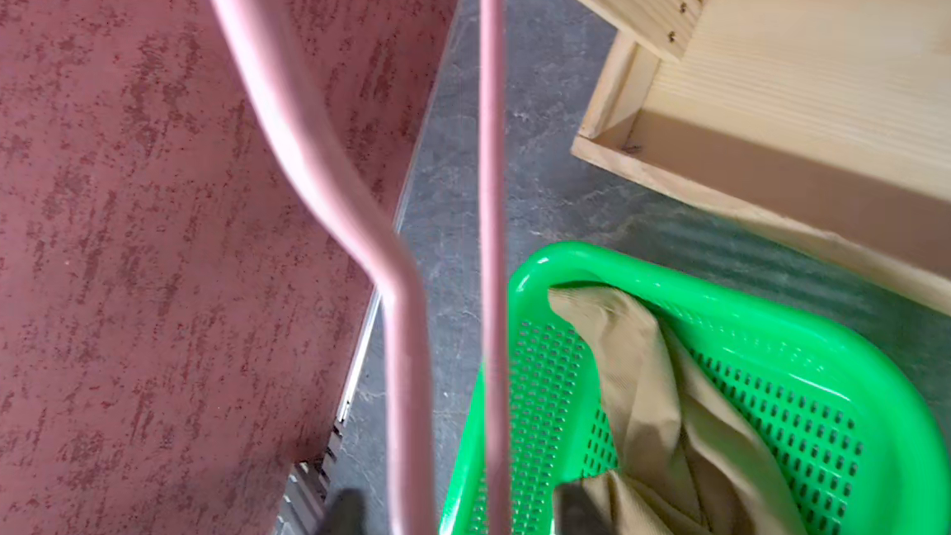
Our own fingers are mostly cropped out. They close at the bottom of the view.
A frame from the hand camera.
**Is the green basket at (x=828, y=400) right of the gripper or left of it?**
Right.

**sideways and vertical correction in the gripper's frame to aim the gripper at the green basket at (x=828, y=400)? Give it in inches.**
8.9 inches to the right and 6.3 inches down.

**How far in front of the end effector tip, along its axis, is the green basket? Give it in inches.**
7.5 inches.

